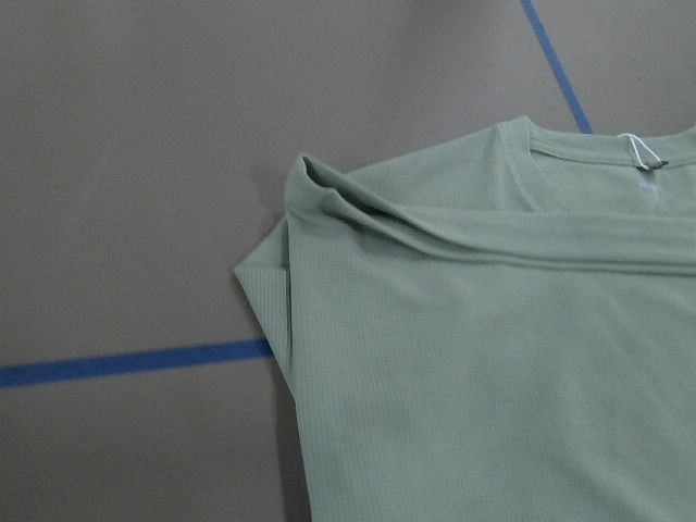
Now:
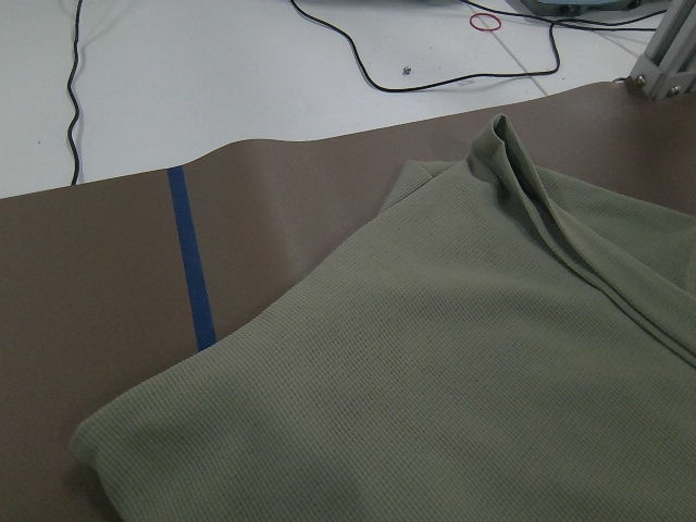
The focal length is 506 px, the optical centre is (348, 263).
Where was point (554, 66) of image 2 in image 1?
out of view
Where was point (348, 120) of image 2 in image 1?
out of view
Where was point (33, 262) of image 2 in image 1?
out of view
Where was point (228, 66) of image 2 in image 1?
out of view
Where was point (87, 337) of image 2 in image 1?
out of view
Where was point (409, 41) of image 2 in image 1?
out of view
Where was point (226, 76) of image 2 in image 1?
out of view
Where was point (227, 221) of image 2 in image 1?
out of view
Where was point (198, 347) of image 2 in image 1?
out of view
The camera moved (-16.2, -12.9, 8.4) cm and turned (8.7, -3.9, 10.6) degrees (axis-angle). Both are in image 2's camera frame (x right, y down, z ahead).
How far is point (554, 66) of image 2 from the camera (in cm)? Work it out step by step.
Same point in image 1: out of view, so can't triangulate
Depth ≈ 61.9 cm
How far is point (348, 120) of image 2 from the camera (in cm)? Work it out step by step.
Same point in image 1: out of view, so can't triangulate
Depth ≈ 54.5 cm
